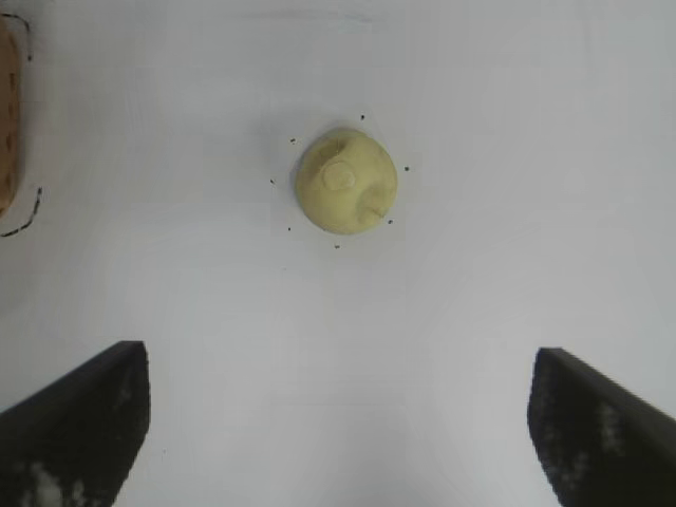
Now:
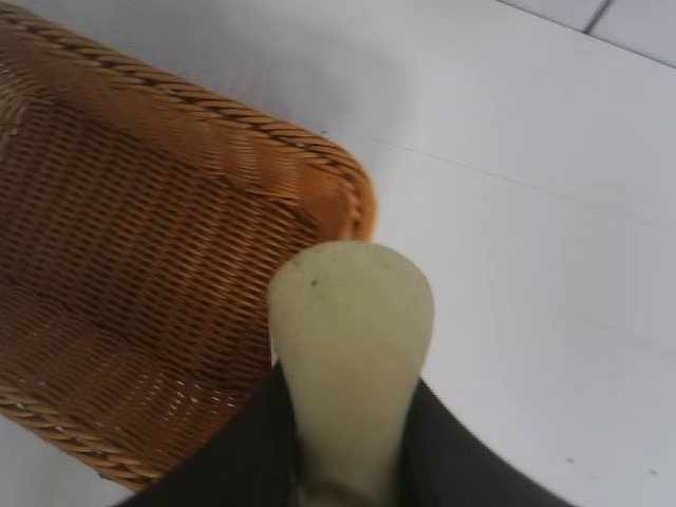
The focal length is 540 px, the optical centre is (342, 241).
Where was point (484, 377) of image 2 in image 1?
[201, 98]
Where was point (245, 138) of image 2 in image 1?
out of view
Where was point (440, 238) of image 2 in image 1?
out of view
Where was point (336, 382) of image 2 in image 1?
out of view
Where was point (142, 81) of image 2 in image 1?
out of view
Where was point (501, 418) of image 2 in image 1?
[230, 127]
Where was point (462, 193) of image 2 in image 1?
out of view
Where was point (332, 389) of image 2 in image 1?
out of view
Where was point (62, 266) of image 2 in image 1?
out of view
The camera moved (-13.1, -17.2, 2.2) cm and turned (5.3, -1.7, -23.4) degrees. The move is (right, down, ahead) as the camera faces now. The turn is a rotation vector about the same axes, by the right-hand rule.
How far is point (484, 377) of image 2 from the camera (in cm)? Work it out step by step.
In image 1: (201, 98)
Lens distortion: small
Corrected for the turn = (201, 98) rotated by (-5.3, 1.7, 23.4) degrees = (277, 110)
Parallax in y = 110 - 377 = -267 px
Pixels from centre = 110 - 241 = -131 px
Depth = (focal length · move down - pixels from centre · move ahead) / parallax = (540 · (-17.2) - (-131) · 2.2) / (-267) = (-9288 - (-288.2)) / (-267) = -8999.8 / (-267) = 33.7 cm
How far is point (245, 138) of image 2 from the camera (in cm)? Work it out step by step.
In image 1: out of view, so can't triangulate
Depth by eye ≈ 29.1 cm
